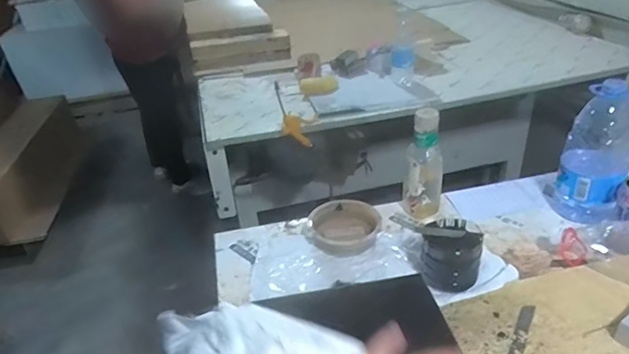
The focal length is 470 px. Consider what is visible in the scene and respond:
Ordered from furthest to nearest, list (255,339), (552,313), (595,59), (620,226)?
(595,59) > (620,226) > (552,313) > (255,339)

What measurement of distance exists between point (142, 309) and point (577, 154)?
72.74 inches

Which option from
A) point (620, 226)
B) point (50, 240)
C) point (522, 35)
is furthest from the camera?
point (50, 240)

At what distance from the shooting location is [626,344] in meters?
0.606

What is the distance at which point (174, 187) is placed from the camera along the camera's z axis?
2633 mm

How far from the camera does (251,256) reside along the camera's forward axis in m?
0.838

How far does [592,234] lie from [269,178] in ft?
3.589

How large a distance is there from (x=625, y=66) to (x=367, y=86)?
0.786 meters

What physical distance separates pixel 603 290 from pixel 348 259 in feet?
1.271

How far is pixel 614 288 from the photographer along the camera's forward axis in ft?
2.264

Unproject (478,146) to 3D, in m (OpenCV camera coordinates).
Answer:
(0.690, -0.130, 1.977)

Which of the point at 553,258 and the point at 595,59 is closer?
the point at 553,258

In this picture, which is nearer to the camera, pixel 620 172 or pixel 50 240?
pixel 620 172

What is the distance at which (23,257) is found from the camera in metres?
2.484

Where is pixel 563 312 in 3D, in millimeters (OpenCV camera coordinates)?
(352, 191, 662)

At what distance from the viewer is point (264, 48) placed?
1.631 metres

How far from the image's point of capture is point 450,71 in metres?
1.490

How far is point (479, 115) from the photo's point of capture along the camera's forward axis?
1871 millimetres

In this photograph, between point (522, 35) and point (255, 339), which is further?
point (522, 35)

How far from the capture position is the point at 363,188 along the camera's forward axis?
1.865 meters

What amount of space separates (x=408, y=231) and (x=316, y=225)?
0.166 meters

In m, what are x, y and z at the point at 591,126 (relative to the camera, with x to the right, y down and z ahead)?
(0.462, -0.084, 0.785)

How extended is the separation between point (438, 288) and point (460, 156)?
1326mm
